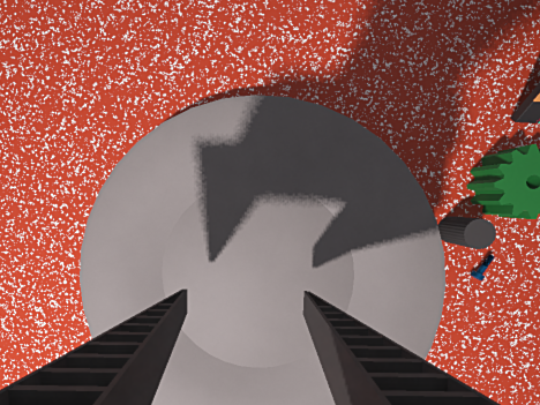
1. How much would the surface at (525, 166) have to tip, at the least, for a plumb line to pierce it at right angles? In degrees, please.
0°.
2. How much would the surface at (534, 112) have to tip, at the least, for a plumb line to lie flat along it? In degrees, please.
45°.
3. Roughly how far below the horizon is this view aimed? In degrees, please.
88°.
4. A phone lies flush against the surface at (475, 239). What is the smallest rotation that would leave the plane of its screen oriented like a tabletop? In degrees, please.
0°.
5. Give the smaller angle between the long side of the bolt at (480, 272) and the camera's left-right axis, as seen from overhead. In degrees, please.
58°.
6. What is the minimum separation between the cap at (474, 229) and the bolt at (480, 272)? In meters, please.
0.021 meters.
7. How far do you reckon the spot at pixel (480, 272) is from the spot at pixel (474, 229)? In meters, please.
0.045 meters.
